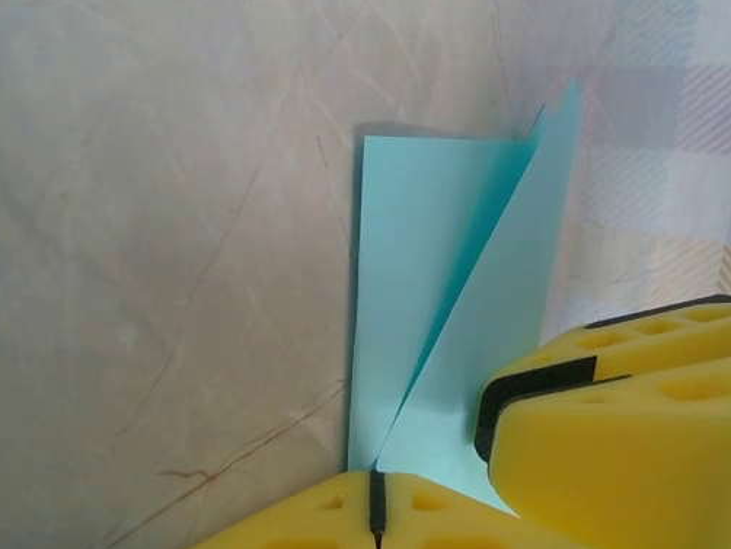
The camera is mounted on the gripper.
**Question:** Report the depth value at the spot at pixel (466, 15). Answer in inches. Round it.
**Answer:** 4 inches

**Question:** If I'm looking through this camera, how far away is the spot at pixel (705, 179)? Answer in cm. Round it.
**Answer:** 35 centimeters

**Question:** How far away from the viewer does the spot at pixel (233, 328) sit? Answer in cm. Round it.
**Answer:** 7 centimeters

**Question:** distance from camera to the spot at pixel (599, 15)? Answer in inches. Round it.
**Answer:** 6 inches

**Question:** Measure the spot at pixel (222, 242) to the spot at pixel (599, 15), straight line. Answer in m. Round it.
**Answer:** 0.13 meters

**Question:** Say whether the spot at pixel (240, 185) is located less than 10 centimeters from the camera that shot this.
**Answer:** Yes

